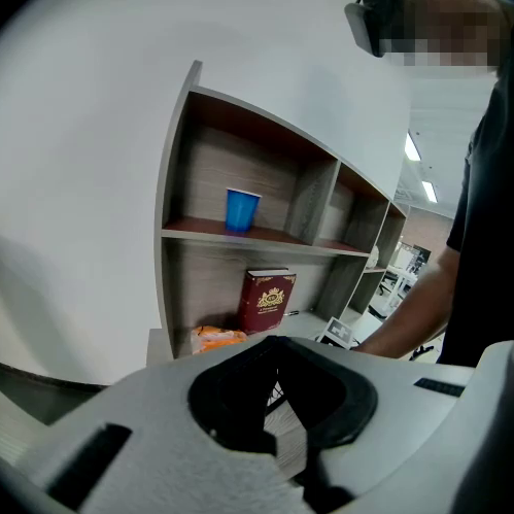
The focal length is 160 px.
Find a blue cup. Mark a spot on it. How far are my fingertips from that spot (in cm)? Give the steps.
Where the fingertips would meet: at (284, 331), depth ≈ 11.0 cm
Blue cup: at (243, 208), depth ≈ 27.8 cm
Ahead = object depth − fingertip depth = 27.8 − 11.0 = 16.8 cm
Right of the fingertips ≈ -6.5 cm
Down from the fingertips ≈ -15.0 cm
Total distance = √(ahead² + right² + down²) = √(16.8² + (-6.5)² + (-15.0)²) = 23.4 cm
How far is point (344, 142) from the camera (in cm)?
41.6
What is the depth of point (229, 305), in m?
0.483
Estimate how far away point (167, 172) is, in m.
0.173
